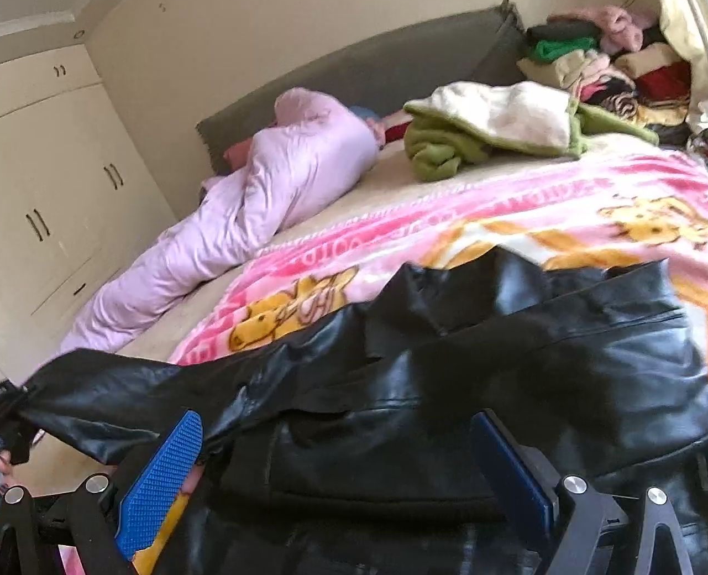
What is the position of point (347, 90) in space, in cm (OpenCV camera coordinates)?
(-2.0, -113.0, 171.6)

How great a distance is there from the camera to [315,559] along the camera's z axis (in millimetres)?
172

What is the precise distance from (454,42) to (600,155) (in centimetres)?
135.6

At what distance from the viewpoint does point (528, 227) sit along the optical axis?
441mm

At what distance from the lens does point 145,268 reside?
761 mm

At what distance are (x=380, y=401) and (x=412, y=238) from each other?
0.332 metres

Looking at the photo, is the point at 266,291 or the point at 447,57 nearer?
the point at 266,291

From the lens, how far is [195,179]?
2.404 m

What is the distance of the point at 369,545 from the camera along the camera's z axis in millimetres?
173

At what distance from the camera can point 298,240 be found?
2.497 ft

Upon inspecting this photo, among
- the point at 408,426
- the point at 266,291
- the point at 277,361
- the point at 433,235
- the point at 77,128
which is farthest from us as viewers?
the point at 77,128

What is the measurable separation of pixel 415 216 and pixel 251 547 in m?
0.569

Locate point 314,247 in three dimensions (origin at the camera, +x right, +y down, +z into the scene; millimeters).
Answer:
(-77, -78, 656)

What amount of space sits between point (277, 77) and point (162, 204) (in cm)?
147.6

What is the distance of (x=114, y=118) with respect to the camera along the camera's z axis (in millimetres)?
2074

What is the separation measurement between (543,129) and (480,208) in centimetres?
37.2

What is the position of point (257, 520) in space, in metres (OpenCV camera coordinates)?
(-0.075, 0.184, 0.215)

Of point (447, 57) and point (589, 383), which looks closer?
point (589, 383)

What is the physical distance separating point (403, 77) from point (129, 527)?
2009mm

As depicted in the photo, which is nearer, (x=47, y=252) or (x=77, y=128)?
(x=47, y=252)

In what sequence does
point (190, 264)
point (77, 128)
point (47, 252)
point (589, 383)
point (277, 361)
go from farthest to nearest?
point (77, 128) → point (47, 252) → point (190, 264) → point (277, 361) → point (589, 383)

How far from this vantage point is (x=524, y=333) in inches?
9.54

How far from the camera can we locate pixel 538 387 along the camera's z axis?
8.03 inches
